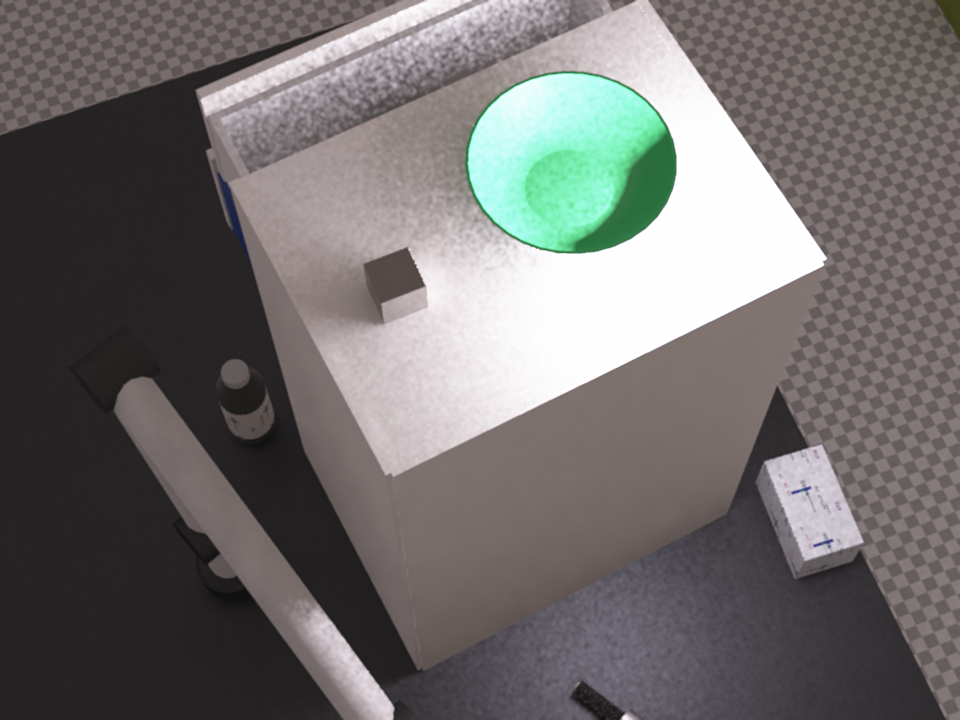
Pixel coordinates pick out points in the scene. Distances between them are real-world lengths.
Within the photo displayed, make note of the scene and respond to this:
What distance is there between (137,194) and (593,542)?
0.767m

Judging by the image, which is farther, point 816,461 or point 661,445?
point 816,461

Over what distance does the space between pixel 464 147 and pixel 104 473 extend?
2.482ft

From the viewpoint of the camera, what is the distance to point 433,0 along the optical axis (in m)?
1.495

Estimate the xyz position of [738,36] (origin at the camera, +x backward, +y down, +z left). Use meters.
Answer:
(-3.318, -0.638, -0.510)

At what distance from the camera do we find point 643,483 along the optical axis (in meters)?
1.655

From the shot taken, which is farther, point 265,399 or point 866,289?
point 866,289

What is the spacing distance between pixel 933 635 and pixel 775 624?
1.048 m

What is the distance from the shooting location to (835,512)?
186.1cm

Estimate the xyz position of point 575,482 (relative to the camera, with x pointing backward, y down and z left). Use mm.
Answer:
(-1541, 112, -87)

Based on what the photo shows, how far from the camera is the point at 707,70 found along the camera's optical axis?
3286 mm

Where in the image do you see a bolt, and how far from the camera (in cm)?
[602,703], 182.4 cm

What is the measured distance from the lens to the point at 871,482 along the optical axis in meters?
2.934

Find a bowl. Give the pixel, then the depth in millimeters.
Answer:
(571, 162), 1405 millimeters

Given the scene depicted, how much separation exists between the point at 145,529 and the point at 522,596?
1.488 ft

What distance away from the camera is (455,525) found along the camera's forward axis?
1475 millimetres

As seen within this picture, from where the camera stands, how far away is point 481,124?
4.503 ft

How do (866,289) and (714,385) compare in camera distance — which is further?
(866,289)

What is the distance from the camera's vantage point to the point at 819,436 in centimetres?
297.0
